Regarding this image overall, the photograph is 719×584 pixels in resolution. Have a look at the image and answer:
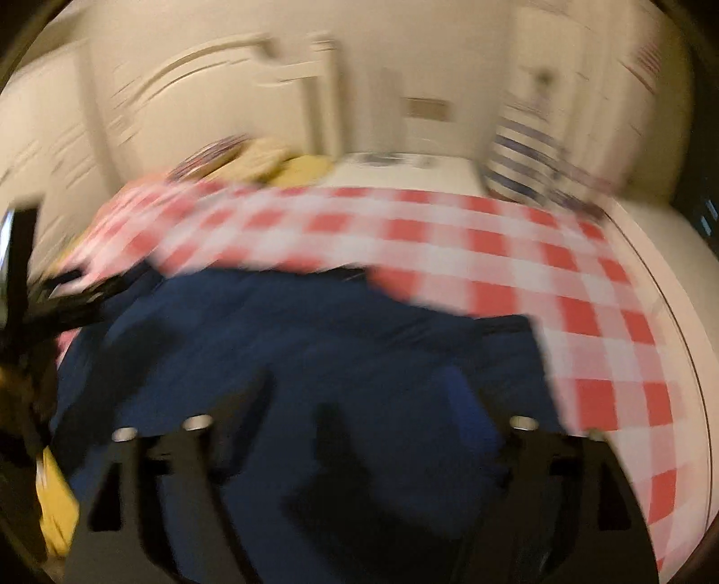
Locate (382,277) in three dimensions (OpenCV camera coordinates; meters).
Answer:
(0.021, -0.021, 0.295)

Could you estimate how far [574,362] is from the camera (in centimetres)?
20.0

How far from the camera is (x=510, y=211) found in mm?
382

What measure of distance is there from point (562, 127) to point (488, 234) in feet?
1.421

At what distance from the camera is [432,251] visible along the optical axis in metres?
0.320

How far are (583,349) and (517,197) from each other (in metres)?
0.629

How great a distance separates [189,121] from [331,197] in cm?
118.3

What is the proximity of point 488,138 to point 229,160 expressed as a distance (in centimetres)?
97.4

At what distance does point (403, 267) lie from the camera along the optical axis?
0.304 meters

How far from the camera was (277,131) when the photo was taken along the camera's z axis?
38.47 inches

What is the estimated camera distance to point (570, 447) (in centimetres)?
5.5

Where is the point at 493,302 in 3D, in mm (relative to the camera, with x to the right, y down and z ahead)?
(132, 4, 259)

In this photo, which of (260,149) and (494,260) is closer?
(494,260)

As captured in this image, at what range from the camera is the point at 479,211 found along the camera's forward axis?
1.249 ft

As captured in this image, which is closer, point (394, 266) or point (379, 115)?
point (394, 266)

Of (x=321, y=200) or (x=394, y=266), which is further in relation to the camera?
(x=321, y=200)

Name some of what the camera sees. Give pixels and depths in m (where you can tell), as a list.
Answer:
- dark navy garment (269, 324)
- red-and-white checked cloth (494, 251): 0.314 m

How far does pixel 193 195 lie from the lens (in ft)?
1.526
